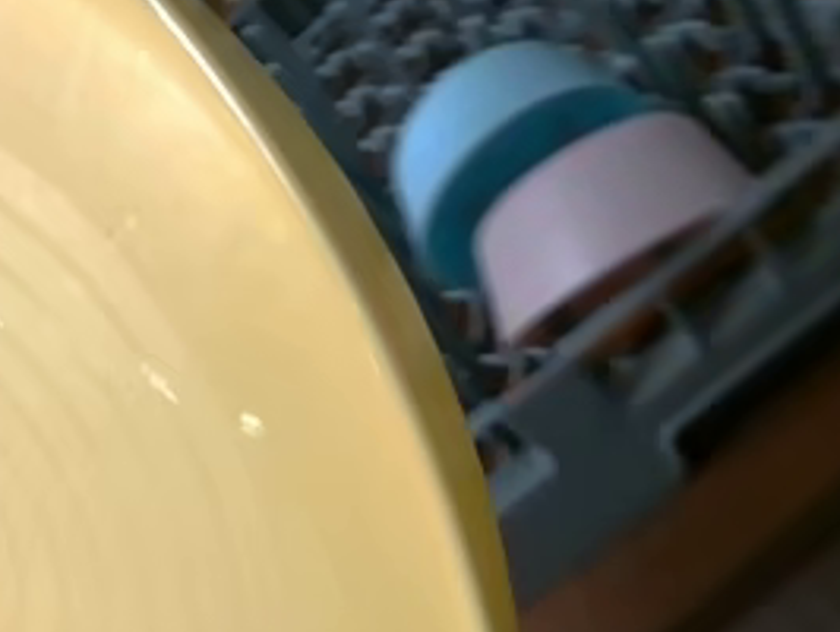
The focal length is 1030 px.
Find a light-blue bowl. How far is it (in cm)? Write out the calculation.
Location: (525, 96)
Opposite edges: (408, 229), (584, 57)
Apparent size = √((584 - 408)² + (229 - 57)²) = 246 px
Actual size ≈ 9.9 cm
Distance = focal length × actual size / apparent size = 1030 × 9.9 / 246 = 41.5 cm
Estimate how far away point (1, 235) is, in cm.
13.0
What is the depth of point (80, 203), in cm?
12.2
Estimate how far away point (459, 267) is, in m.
0.436
